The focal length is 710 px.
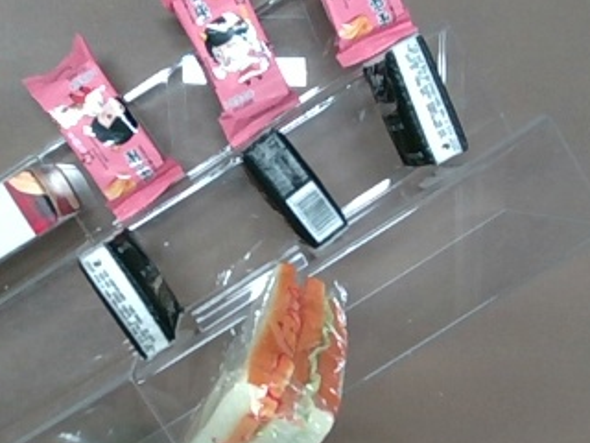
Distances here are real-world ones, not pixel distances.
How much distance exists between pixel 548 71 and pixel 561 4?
0.051 metres

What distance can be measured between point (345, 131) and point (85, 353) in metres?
0.273

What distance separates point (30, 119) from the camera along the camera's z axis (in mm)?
544

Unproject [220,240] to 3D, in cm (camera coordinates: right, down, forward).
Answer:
(-6.1, 1.6, 56.6)

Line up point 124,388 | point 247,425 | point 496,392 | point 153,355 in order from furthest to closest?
point 496,392 → point 124,388 → point 153,355 → point 247,425

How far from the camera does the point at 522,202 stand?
0.592m

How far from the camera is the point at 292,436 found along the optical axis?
1.084 feet

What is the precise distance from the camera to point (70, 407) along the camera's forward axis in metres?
0.555

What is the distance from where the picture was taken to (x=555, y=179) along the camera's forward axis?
59.4cm

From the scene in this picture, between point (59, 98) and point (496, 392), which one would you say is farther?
point (496, 392)

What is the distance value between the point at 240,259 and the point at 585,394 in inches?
12.03

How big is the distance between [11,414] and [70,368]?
0.063 meters

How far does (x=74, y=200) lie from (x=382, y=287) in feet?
0.828

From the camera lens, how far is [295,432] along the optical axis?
0.327 metres

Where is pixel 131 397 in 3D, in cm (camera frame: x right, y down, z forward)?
(-13.3, 14.4, 56.1)

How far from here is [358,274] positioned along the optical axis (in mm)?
581

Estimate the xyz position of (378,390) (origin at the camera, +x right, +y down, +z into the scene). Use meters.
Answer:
(0.067, 0.139, 0.588)

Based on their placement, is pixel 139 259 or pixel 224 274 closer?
pixel 139 259

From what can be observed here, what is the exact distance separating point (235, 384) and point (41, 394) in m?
0.301

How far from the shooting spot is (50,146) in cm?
54.2

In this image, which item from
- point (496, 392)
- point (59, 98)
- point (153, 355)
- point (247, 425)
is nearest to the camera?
point (247, 425)

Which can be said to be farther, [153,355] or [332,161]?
[332,161]

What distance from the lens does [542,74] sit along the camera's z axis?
58.9 cm
